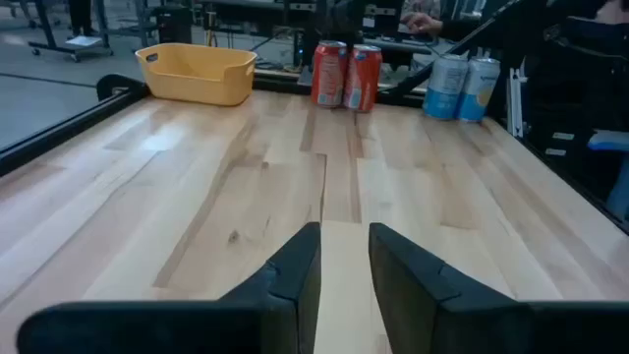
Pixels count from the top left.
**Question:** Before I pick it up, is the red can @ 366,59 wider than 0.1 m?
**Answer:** no

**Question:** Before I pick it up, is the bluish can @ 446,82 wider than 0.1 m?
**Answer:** no

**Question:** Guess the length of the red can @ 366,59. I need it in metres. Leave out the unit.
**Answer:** 0.122

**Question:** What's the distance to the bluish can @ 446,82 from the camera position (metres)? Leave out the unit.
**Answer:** 0.627

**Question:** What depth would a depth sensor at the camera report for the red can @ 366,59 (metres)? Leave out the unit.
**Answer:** 0.603

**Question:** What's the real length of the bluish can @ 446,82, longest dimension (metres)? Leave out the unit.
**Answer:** 0.121

